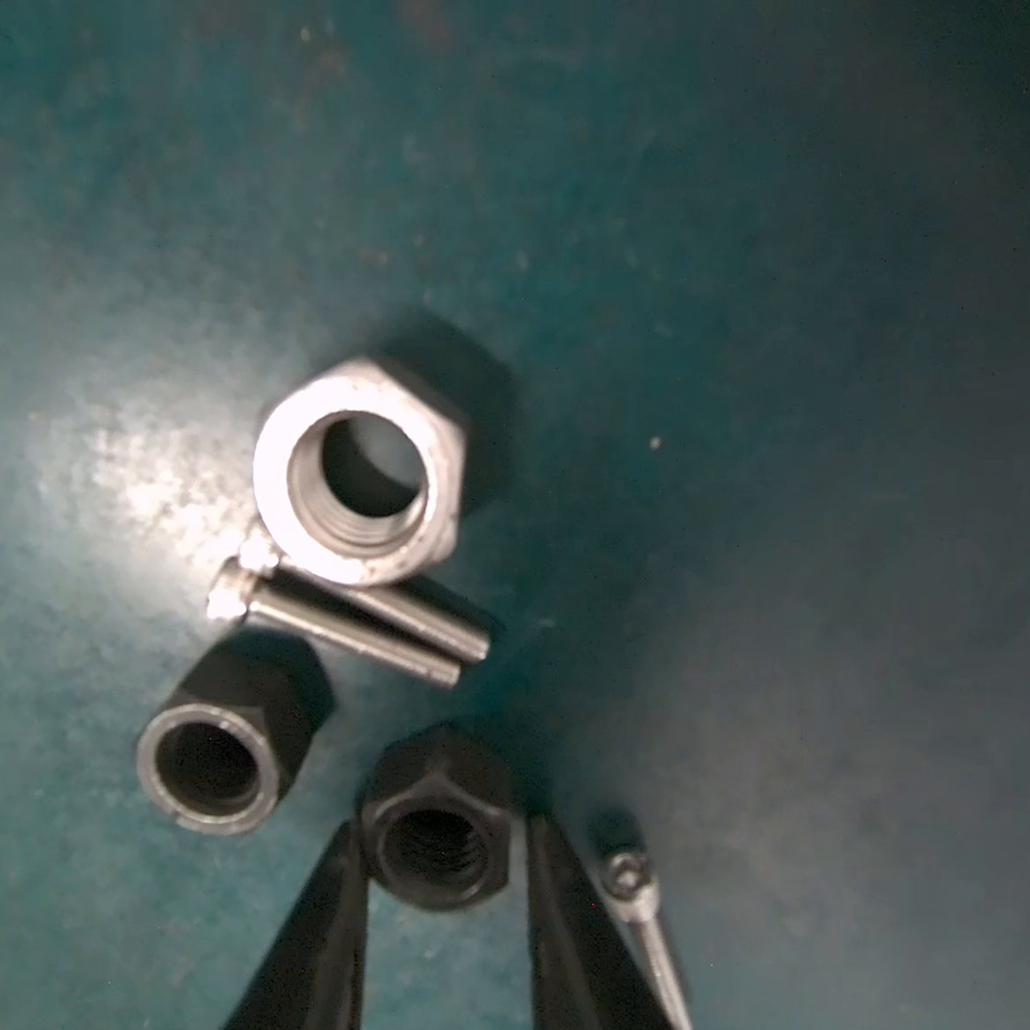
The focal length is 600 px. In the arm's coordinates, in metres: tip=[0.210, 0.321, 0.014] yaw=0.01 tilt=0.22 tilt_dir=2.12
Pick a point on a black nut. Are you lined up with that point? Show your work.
Black nut: pixel (436, 845)
Going straight down, the gripper lands at: (435, 853)
Gap right in the picture: about 0.001 m
Gap up in the picture: about 0.005 m
Picture right, in the arm's axes = (cos(yaw), sin(yaw)) = (cos(0.01), sin(0.01)) = (1.000, 0.010)
Picture up, in the arm's axes = (-sin(yaw), cos(yaw)) = (-0.010, 1.000)
Move = gap right * picture right + gap up * picture up = 0.001 * (1.000, 0.010) + 0.005 * (-0.010, 1.000) = (0.001, 0.005) m
Target = tip + move = (0.210, 0.321) + (0.001, 0.005) = (0.211, 0.326) m
Distance to move = sqrt(0.001^2 + 0.005^2) = 0.005 m
Lined up (within 0.02 m)? 0.005 < 0.02, so yes
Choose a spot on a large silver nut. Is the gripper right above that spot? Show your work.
Large silver nut: pixel (359, 470)
Going straight down, the gripper lands at: (435, 853)
Gap right in the picture: about -0.009 m
Gap up in the picture: about 0.058 m
Picture right, in the arm's axes = (cos(yaw), sin(yaw)) = (cos(0.01), sin(0.01)) = (1.000, 0.010)
Picture up, in the arm's axes = (-sin(yaw), cos(yaw)) = (-0.010, 1.000)
Move = gap right * picture right + gap up * picture up = -0.009 * (1.000, 0.010) + 0.058 * (-0.010, 1.000) = (-0.010, 0.058) m
Target = tip + move = (0.210, 0.321) + (-0.010, 0.058) = (0.200, 0.379) m
Distance to move = sqrt((-0.010)^2 + 0.058^2) = 0.059 m
Lined up (within 0.02 m)? 0.059 >= 0.02, so no
